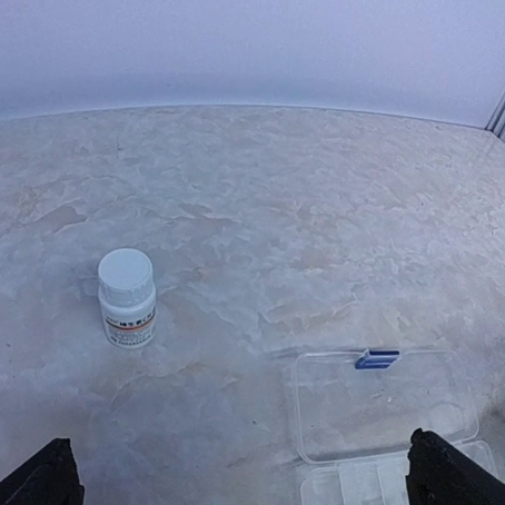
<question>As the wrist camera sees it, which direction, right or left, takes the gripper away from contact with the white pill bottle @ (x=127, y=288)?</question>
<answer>right</answer>
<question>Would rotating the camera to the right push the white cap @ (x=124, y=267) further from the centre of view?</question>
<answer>yes</answer>
